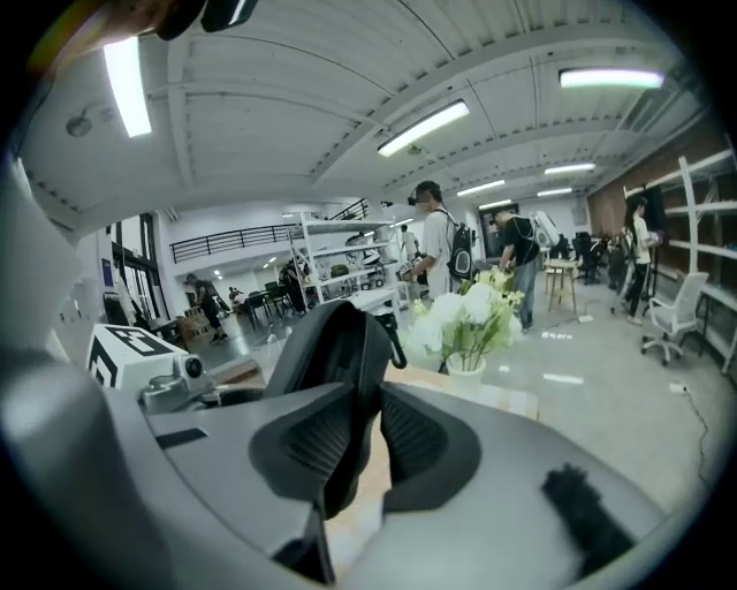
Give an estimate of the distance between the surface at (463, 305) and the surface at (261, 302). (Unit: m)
5.05 m

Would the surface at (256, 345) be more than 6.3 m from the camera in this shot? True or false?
False

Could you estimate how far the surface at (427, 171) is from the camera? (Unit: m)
3.05 m

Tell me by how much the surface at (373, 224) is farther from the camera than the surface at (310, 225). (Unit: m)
0.82 m

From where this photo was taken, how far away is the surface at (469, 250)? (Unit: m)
1.06 m

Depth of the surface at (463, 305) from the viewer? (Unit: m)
0.23 m

